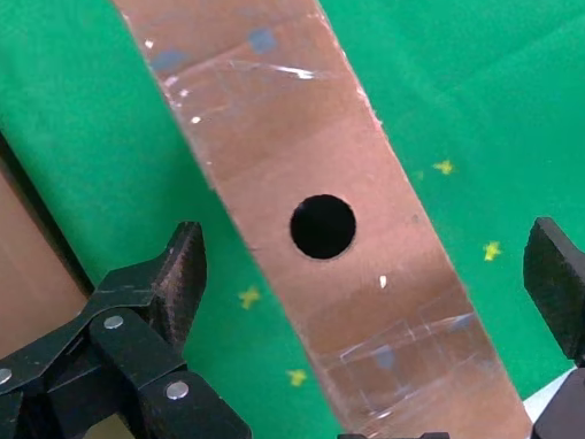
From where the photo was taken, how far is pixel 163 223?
404 millimetres

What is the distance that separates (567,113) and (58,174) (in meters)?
0.428

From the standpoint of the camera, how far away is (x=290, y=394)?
1.415 ft

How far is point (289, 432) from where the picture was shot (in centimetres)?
43.5

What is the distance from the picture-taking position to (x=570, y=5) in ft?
1.389

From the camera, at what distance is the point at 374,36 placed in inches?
15.97

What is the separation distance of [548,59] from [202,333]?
0.381 m

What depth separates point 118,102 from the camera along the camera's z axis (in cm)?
39.1

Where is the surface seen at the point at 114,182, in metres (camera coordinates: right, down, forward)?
(-0.136, -0.029, 0.397)

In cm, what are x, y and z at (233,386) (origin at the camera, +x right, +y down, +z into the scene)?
(-4.8, 14.0, 42.6)

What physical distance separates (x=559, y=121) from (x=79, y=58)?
0.401m

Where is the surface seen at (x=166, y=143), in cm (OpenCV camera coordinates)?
(-9.8, -6.0, 39.8)

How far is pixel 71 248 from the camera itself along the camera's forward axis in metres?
0.397

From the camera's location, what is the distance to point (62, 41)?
38.3 centimetres

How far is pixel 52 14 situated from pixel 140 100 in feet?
0.287

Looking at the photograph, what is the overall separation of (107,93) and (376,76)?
0.212m

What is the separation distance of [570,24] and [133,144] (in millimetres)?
390

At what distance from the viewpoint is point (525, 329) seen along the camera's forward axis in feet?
1.413
